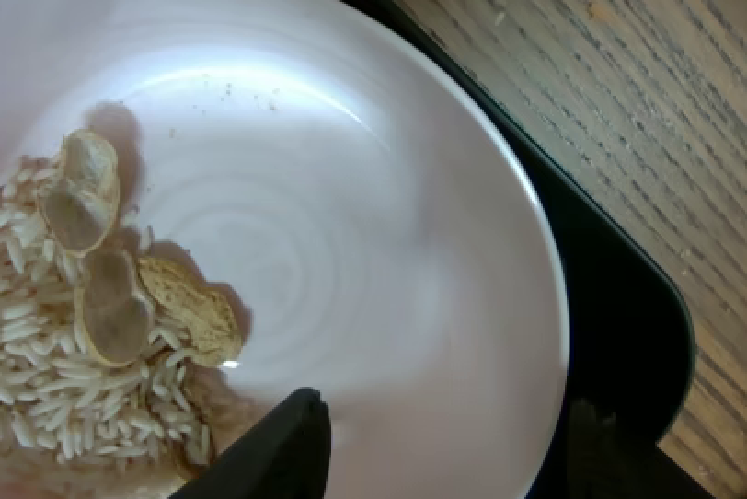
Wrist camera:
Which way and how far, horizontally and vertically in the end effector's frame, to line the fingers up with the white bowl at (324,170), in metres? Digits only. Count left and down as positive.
(0.026, -0.023)
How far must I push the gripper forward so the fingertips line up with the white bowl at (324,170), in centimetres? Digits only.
4.8
